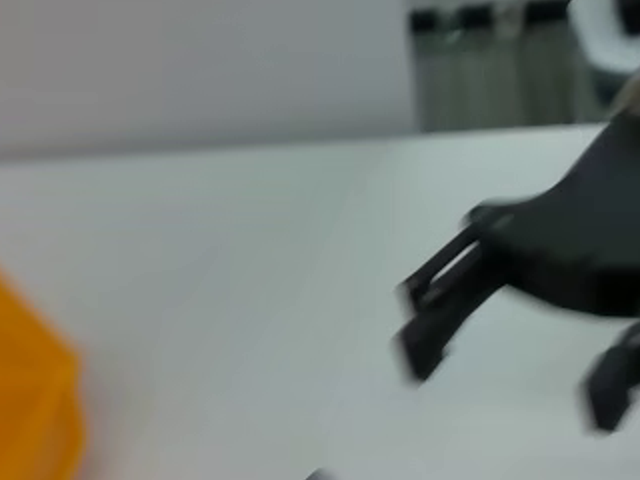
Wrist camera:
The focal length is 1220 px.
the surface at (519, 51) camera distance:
253.3 centimeters
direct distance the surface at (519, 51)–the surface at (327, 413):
207.6 centimeters
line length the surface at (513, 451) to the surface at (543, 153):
27.2 centimeters
